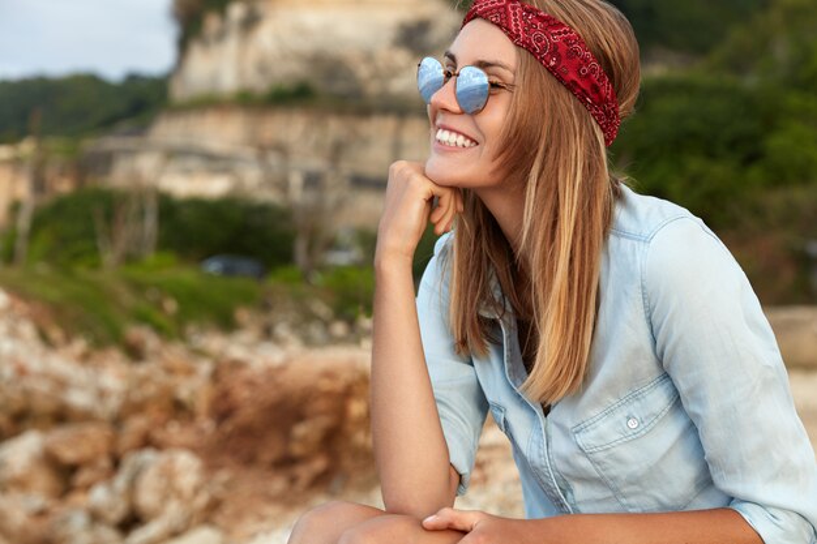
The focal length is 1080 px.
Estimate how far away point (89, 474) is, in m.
7.180
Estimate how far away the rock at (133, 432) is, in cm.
803.1
